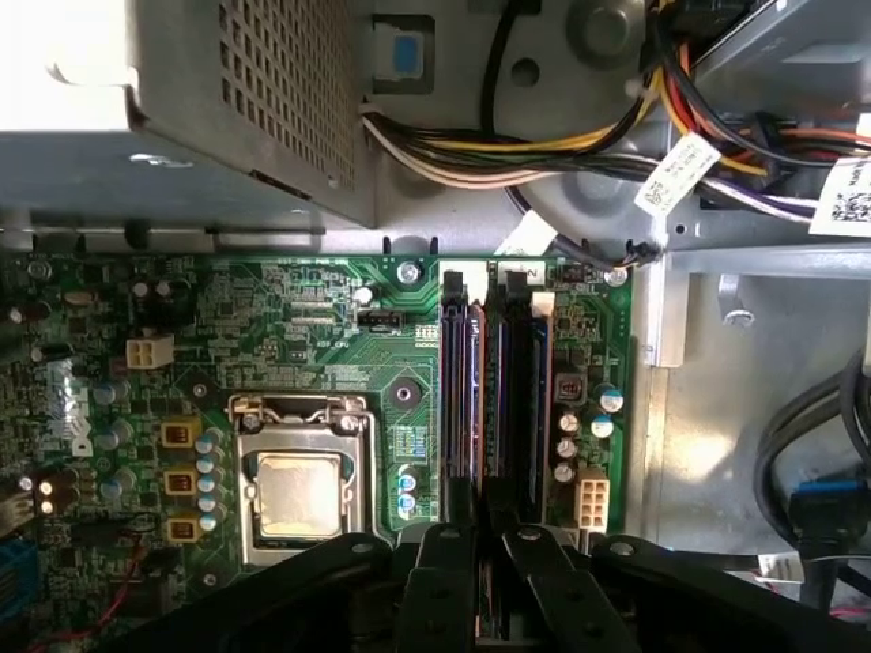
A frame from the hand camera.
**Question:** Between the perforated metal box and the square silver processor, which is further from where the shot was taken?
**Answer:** The square silver processor.

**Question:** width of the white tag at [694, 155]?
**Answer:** Around 0.5 inches.

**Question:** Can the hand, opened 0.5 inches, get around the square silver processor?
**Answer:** Nope.

